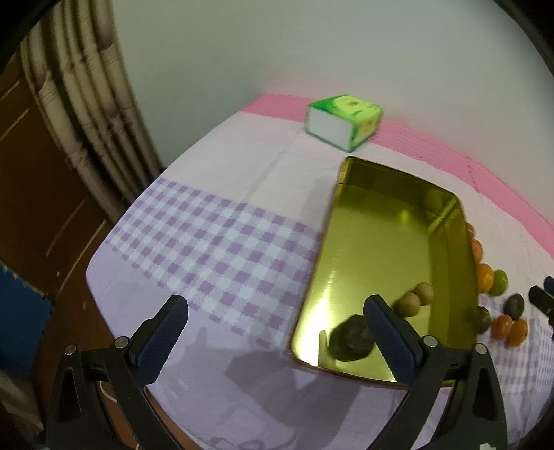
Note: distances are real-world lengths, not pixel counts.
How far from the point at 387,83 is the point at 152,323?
1.839 ft

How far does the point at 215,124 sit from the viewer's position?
0.660 m

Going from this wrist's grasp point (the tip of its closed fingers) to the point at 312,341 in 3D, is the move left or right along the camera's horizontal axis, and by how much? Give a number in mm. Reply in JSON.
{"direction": "right", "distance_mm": 33}

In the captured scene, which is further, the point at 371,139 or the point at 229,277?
the point at 371,139

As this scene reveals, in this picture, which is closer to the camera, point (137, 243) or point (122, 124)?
point (137, 243)

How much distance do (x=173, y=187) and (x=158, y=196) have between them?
0.091 feet

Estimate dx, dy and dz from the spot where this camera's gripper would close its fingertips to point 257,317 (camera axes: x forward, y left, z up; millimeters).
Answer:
(55, 17, -40)

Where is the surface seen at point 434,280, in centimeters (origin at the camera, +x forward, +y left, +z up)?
(19.5, -18.5, -5.2)

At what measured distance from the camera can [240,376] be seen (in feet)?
0.509

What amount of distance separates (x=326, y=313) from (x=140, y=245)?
0.232 metres

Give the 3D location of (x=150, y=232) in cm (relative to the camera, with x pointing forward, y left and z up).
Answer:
(24.4, 16.3, 0.4)

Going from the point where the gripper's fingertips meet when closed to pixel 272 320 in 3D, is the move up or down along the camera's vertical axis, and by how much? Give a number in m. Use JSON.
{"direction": "down", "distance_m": 0.042}

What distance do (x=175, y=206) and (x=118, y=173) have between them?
803mm

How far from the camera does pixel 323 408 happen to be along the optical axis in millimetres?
135

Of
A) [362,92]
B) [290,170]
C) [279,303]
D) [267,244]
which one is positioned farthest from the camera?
[362,92]

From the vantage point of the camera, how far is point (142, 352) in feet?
0.192

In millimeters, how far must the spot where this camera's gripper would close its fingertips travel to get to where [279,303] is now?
68

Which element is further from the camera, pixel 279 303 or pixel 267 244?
pixel 267 244

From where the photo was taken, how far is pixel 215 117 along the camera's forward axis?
2.070 ft

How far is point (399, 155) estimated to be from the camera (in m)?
0.332

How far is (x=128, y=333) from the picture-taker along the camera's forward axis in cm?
17.2

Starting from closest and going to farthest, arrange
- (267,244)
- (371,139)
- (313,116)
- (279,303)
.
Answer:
(279,303) < (267,244) < (313,116) < (371,139)

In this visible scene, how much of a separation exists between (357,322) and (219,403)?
0.457 feet

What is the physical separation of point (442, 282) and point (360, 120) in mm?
264

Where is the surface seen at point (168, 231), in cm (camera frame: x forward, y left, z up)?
(24.4, 13.5, 0.5)

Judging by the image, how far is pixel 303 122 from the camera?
38.8 centimetres

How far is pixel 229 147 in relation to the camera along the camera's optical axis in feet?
1.108
